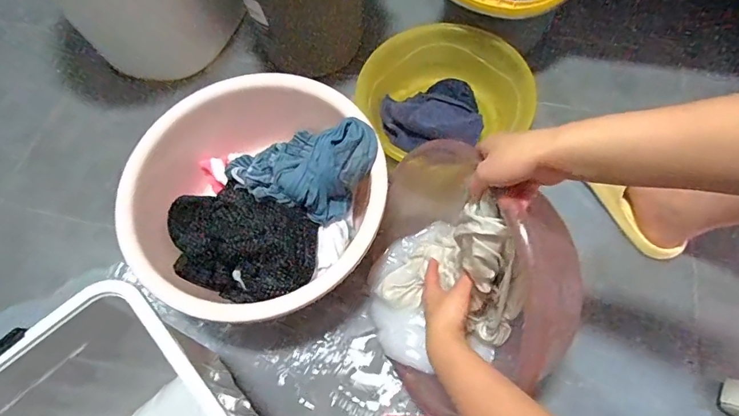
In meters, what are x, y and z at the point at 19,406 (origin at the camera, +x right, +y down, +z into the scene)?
(-0.380, 0.215, 0.479)

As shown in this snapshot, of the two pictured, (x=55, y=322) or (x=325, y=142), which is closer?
(x=55, y=322)

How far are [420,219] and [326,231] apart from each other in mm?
163

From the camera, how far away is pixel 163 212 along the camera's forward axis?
84.8 centimetres

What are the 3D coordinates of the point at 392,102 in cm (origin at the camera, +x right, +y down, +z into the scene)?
(4.3, -20.0, 83.3)

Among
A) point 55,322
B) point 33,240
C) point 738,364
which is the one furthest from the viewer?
point 33,240

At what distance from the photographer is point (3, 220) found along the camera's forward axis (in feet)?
2.725

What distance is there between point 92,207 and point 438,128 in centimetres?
66.8

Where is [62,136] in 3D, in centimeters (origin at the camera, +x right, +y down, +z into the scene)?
(-62.1, -14.4, 89.3)

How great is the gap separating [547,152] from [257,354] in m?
0.533

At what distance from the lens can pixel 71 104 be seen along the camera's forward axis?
3.005 ft

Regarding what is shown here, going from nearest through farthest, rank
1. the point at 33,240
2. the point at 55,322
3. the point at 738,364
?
the point at 55,322 → the point at 738,364 → the point at 33,240

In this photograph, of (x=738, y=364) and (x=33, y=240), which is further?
(x=33, y=240)

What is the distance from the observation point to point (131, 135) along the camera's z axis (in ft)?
2.941

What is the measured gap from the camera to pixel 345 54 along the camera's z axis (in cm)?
93.5

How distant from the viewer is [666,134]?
0.324 m

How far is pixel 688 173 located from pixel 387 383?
0.500 meters

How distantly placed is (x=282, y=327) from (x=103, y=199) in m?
0.450

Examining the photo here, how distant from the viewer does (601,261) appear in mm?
740

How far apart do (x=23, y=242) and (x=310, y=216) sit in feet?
1.834

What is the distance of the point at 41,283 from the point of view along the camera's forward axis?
0.772 m

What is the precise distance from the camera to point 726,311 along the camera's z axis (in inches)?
25.79
